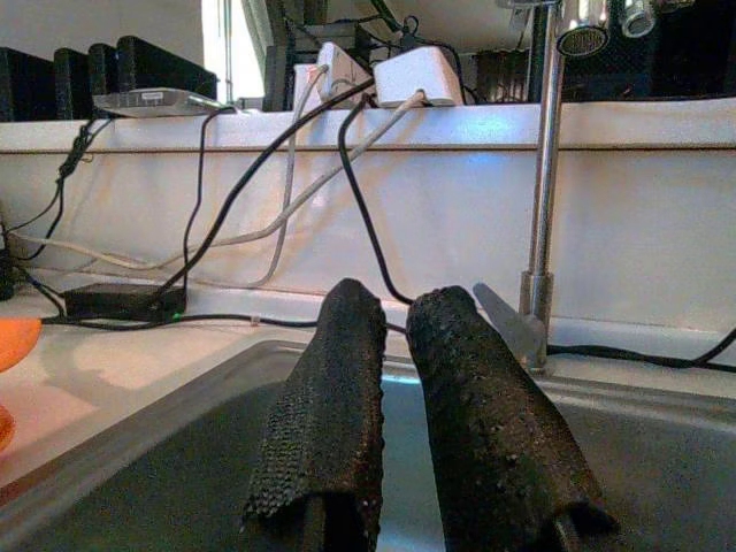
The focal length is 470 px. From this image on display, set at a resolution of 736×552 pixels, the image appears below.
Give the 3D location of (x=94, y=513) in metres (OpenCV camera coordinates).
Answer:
(-0.148, 0.133, 0.251)

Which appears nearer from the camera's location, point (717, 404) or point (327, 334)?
point (327, 334)

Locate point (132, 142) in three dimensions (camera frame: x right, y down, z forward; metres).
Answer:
(-0.280, -0.153, 0.552)

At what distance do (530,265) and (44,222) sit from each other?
634 mm

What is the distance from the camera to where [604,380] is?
389mm

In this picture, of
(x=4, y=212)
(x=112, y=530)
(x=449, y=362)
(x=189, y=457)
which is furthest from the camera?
(x=4, y=212)

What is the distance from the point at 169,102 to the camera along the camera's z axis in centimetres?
47.7

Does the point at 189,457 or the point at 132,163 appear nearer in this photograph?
the point at 189,457

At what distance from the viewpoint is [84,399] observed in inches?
13.58

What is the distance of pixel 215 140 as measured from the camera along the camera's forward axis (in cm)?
51.0

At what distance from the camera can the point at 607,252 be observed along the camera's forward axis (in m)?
0.419

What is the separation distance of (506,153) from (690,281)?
0.197 m

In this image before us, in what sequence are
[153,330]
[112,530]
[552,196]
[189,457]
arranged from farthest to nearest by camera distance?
1. [153,330]
2. [552,196]
3. [189,457]
4. [112,530]

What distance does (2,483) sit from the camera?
249mm

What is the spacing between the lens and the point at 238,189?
43.9 centimetres

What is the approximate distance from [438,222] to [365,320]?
1.259 ft

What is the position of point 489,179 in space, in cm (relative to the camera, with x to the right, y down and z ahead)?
(11.7, -8.6, 44.0)

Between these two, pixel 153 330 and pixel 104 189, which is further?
pixel 104 189

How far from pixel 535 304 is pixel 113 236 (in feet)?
1.705

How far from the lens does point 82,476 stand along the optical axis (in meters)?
0.255

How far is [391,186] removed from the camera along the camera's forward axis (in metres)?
0.470

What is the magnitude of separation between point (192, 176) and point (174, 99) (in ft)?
0.308

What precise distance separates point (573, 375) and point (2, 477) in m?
0.405
